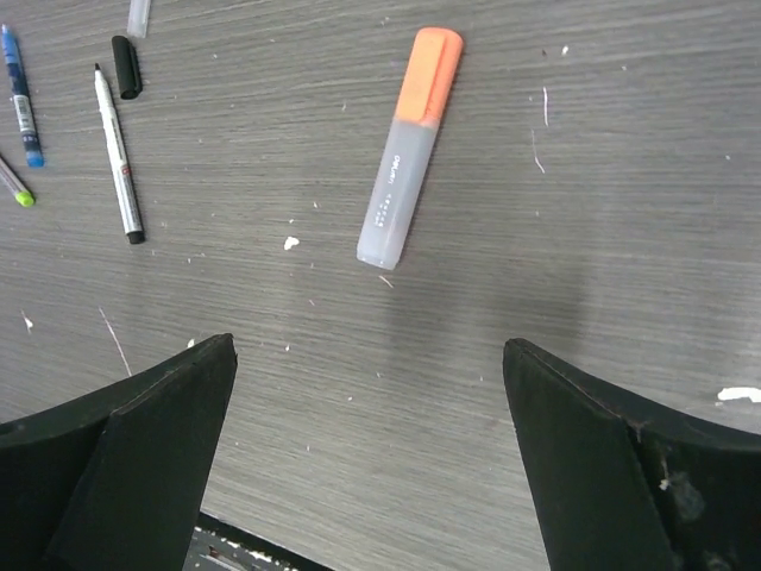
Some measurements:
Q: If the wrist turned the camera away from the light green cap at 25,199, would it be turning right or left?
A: right
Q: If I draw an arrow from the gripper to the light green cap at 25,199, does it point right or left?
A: left
